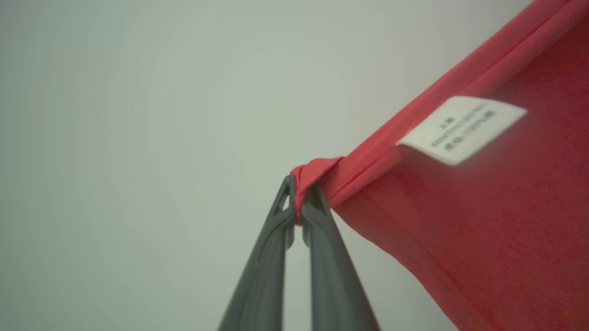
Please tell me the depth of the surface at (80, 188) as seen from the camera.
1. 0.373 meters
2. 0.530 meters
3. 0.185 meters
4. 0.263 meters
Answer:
1. 0.373 meters
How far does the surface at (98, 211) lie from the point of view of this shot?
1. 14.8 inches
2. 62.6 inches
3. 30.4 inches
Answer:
1. 14.8 inches
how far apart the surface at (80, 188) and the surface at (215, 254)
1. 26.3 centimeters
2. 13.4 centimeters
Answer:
1. 26.3 centimeters
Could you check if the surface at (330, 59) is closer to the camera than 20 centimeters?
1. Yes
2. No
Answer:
2. No
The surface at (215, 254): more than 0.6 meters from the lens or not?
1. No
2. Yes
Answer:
1. No
